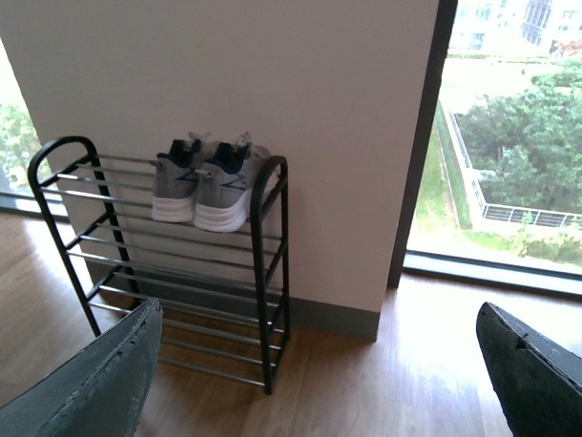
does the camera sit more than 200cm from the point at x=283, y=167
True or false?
false
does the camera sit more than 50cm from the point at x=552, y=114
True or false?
true
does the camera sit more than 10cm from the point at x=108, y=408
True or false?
false
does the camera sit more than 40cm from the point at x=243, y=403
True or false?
true
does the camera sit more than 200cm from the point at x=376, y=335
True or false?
false
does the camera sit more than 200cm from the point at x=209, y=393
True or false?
false
